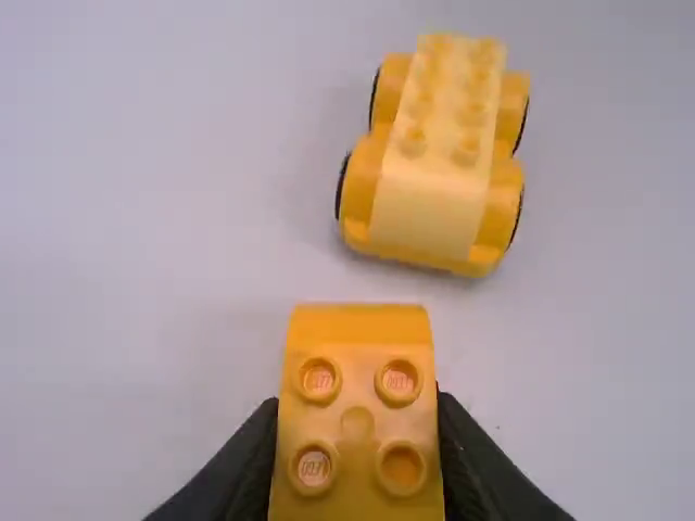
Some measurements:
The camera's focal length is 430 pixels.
The point at column 307, row 88 and the yellow block at column 358, row 418: which one is nearer to the camera? yellow block at column 358, row 418
Of the point at column 70, row 70 and the point at column 248, row 435, which sits deeper in the scene? point at column 70, row 70
How far does the point at column 10, row 232 lie from the point of view of this shot in mm? Just the number. 152
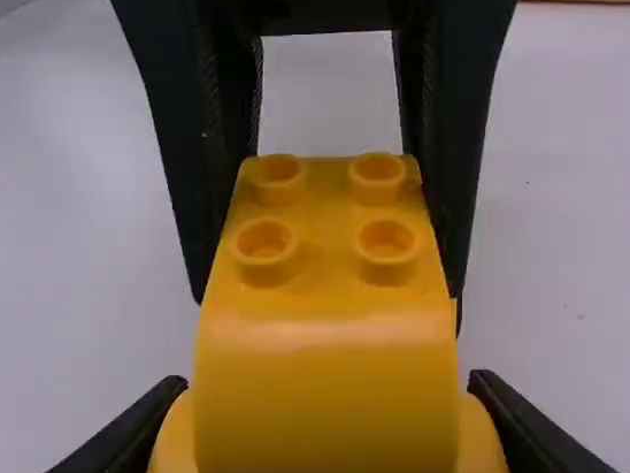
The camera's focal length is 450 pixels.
The studded block at column 325, row 325 and the point at column 596, row 239: which one is nearer to the camera? studded block at column 325, row 325
Of the point at column 122, row 200 and the point at column 128, row 21, which sits deeper in the scene? point at column 122, row 200
How far does the point at column 412, row 139 lie from the point of view of this shot in mm? Just the number. 94
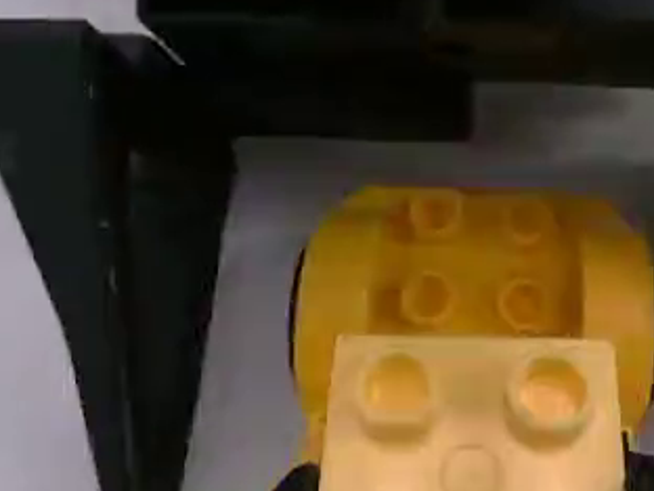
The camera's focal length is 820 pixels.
The point at column 554, row 5 and the point at column 367, row 212: which one is nearer to the camera? point at column 554, row 5
Of the point at column 51, row 259 and the point at column 22, row 343, which sits deeper in the scene? point at column 22, row 343
How far does the point at column 548, row 292 lie from the point of view of this shot in mm? Just the number. 128
